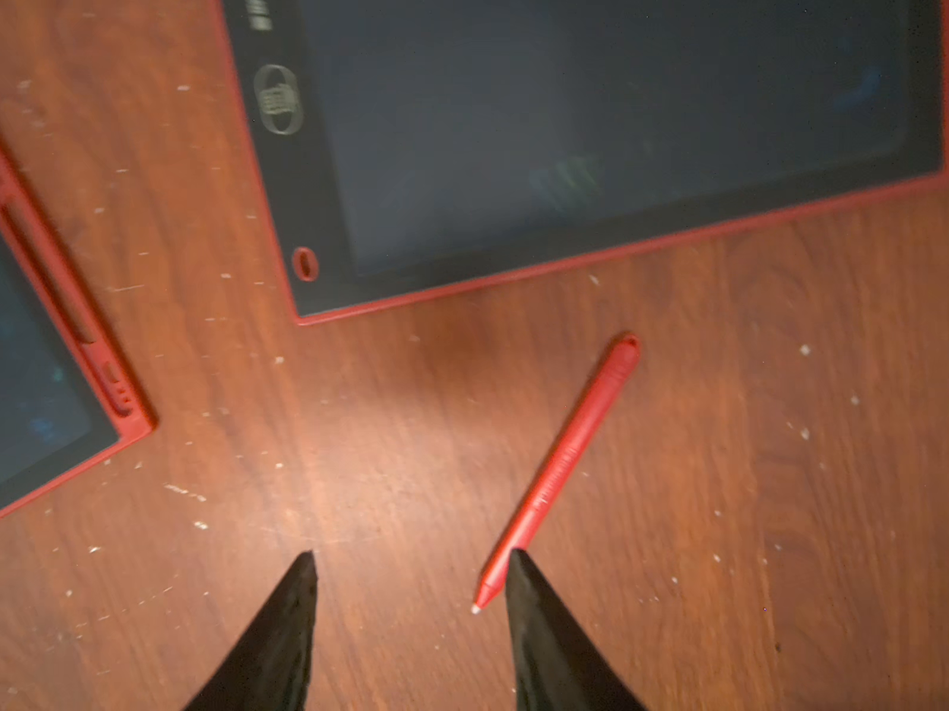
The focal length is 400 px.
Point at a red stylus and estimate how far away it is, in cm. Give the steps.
Location: (622, 358)
Edge pixels: (473, 613), (634, 336)
Size in pixels = √((634 - 473)² + (613 - 336)²) = 320 px
Actual size ≈ 11.8 cm
Depth = focal length × actual size / size in pixels = 400 × 11.8 / 320 = 14.8 cm
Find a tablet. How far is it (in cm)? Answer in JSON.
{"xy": [0, 393], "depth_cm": 16.5}
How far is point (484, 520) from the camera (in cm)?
15.5
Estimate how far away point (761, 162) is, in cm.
12.4
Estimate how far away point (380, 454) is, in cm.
15.4
